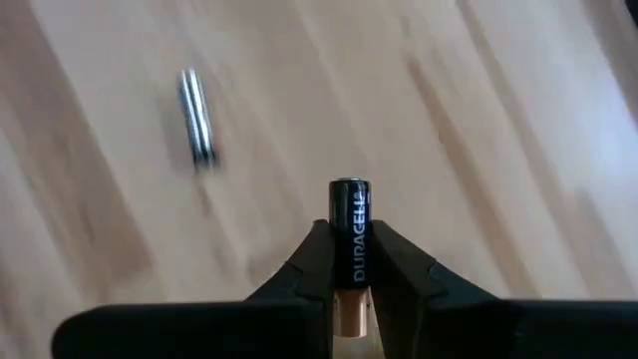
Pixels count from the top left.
Estimate the camera's range to the battery at (348,248). In m, please. A rough figure will do. Number only.
=> 0.09
Which is nearer in depth, the spot at (385,307) or the spot at (212,157)?
=> spot at (385,307)
How far from the camera would you say the spot at (178,195) is (m)? A rough figure will do. Number only.
=> 0.19
If I drew a straight line from the battery at (348,248) to the spot at (7,308), how long would it be (m)? A rough figure will do. Number only.
=> 0.21
Which object, the spot at (357,292) or the spot at (551,23), has more distance to the camera?
=> spot at (551,23)
How far are the spot at (281,57) and the spot at (212,157) from each other (m)? A rough figure will do. Number only.
=> 0.07
Estimate the camera's range to the spot at (281,57). In m, please. A rough figure will do. Number only.
=> 0.19
Depth reading at the spot at (7,308) (m)? A rough figure will do. Number only.
=> 0.18
